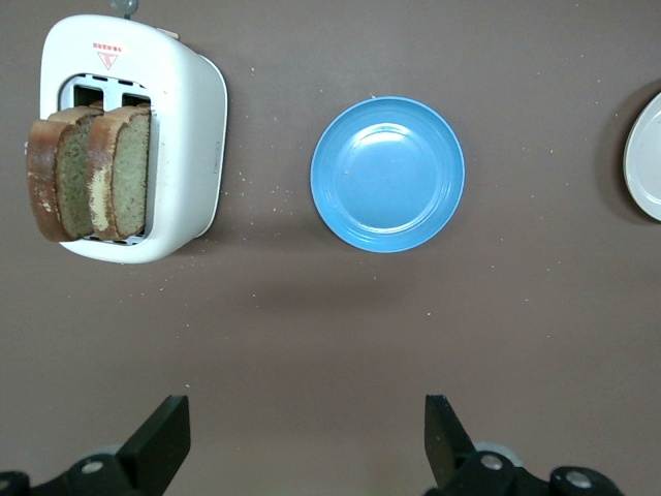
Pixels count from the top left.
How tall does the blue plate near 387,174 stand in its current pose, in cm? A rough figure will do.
2 cm
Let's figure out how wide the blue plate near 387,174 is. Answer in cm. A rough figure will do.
20 cm
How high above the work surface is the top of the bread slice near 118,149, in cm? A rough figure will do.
24 cm
